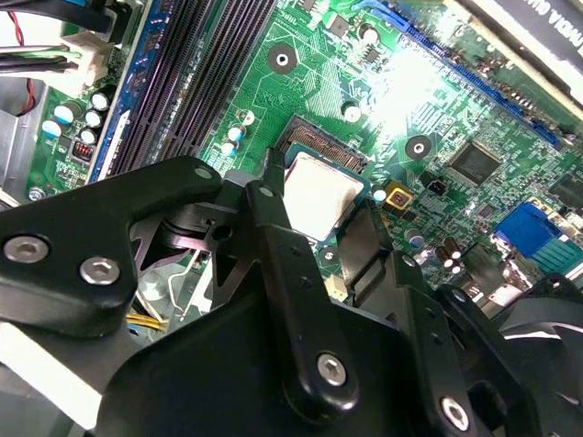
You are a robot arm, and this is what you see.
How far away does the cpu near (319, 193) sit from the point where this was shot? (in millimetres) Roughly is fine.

about 148 mm

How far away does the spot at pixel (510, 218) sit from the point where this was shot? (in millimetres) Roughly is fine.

about 190 mm

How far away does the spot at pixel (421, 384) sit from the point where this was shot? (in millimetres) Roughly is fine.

about 72 mm

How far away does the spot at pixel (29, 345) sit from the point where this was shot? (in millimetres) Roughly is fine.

about 59 mm

